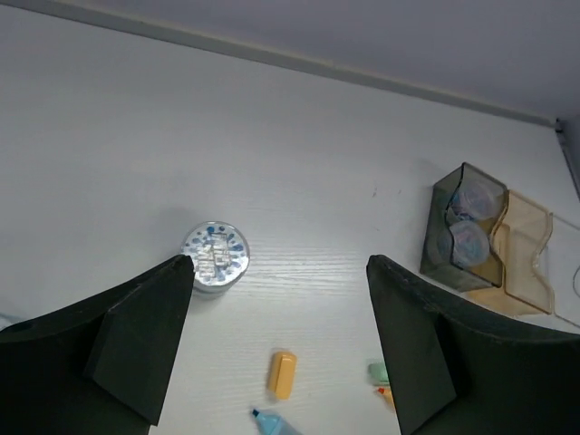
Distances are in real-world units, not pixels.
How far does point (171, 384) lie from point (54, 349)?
0.309 meters

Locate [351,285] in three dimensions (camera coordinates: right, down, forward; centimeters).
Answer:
(7.2, 7.8, 43.7)

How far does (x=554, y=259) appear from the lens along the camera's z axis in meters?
0.581

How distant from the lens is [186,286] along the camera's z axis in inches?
5.65

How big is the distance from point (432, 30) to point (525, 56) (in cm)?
18.4

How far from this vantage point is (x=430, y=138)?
0.578m

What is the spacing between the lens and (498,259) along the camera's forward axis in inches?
18.04

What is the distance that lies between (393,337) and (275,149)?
38.3 cm

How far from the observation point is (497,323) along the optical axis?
0.075 m

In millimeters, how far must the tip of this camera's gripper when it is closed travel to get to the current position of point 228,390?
259

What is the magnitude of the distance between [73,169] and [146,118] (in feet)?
0.331

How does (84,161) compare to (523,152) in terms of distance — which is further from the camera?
(523,152)

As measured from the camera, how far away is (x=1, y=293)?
314 mm

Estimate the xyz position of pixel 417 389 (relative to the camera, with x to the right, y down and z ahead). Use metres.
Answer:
(0.033, 0.044, 0.092)

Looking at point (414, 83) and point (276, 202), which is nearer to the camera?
point (276, 202)

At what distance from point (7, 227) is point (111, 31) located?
276mm

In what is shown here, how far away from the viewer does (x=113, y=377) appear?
0.283 ft

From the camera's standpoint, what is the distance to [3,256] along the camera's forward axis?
32.4 cm

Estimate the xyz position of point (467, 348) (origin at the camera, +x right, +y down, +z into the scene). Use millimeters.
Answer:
(33, 23, 66)

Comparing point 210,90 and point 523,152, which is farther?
point 523,152

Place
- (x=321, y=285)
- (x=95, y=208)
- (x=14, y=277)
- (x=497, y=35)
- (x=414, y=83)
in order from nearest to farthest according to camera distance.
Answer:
(x=14, y=277) < (x=95, y=208) < (x=321, y=285) < (x=497, y=35) < (x=414, y=83)

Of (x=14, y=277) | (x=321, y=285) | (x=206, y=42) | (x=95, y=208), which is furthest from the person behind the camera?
(x=206, y=42)

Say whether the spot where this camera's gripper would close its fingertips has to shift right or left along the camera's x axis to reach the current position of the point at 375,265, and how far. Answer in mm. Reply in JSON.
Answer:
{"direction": "right", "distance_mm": 38}

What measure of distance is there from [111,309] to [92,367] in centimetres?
1.5

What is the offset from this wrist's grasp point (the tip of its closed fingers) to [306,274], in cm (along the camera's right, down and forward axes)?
(2.3, 4.5, 27.3)

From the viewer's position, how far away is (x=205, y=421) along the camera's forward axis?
335 millimetres

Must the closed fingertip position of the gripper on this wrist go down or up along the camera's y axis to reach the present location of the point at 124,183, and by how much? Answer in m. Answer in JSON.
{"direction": "up", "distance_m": 0.059}
